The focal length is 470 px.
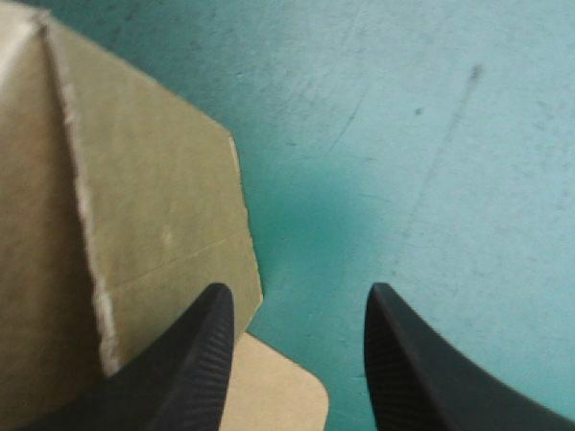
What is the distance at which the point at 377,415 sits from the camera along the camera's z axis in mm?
109

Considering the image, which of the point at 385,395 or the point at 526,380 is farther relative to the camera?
the point at 526,380

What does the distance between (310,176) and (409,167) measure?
56 mm

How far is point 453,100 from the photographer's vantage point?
0.855 ft

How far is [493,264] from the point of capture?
0.27m

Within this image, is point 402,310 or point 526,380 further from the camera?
point 526,380

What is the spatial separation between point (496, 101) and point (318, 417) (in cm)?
20.6

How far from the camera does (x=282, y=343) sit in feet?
0.93

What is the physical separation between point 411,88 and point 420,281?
0.11 metres

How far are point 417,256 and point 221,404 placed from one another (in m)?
0.18

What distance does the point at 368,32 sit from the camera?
0.26 meters

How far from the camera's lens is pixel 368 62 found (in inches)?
10.30

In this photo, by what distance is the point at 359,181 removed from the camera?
0.27 meters

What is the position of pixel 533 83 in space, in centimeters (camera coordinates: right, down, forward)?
(13.4, -7.2, 25.7)

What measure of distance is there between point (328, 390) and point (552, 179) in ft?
0.57

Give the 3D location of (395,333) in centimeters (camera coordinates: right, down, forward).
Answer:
(2.1, 2.3, 9.4)

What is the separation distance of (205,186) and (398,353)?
0.429 ft

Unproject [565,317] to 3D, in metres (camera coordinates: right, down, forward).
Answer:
(0.155, 0.056, 0.268)

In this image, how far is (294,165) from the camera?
0.888 ft

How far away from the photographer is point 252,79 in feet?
0.88

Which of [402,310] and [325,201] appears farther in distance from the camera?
[325,201]
